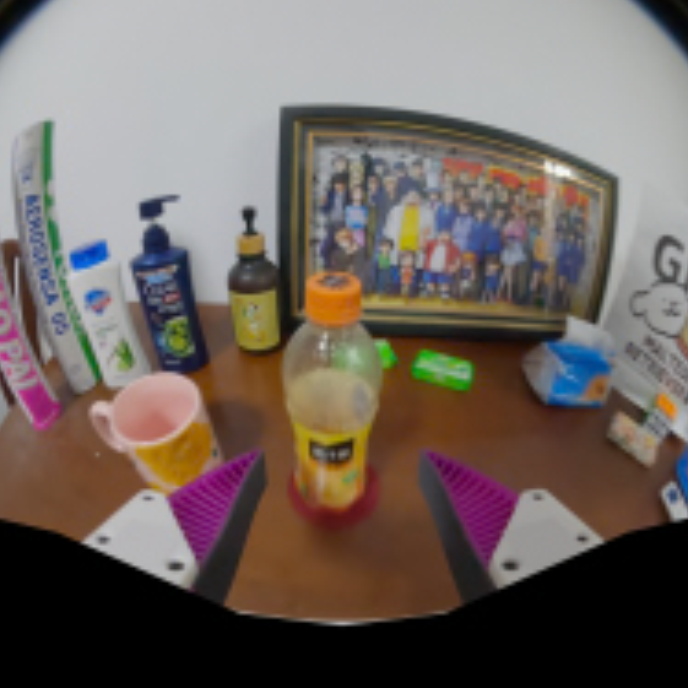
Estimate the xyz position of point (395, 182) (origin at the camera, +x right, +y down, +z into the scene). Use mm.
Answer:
(76, -238, 427)

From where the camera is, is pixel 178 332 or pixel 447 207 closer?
pixel 178 332

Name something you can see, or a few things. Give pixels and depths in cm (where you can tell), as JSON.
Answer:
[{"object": "white-and-green tube", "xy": [38, 237]}, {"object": "clear bottle", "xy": [332, 424]}, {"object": "small amber dropper bottle", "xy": [255, 292], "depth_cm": 40.3}, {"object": "dark blue pump bottle", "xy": [167, 296], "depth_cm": 35.1}, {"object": "pink mug", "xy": [163, 428]}, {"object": "pink tube", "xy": [1, 277]}]

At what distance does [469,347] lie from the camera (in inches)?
19.97

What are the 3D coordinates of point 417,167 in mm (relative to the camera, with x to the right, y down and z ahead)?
(109, -261, 416)

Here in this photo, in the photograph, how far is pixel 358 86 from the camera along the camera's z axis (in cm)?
38.1

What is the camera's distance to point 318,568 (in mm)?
225

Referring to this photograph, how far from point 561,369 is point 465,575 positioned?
1.270 ft

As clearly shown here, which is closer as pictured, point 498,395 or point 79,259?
point 79,259

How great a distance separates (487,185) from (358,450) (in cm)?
43.5

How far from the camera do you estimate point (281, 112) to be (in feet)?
1.19

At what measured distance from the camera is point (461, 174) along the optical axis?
1.368ft

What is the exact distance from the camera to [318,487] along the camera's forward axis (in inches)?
9.59

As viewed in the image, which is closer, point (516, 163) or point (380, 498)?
point (380, 498)

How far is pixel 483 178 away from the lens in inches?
16.40

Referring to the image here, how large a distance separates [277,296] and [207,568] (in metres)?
0.39

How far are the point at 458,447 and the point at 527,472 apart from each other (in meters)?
0.09

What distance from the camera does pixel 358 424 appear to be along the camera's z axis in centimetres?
19.7
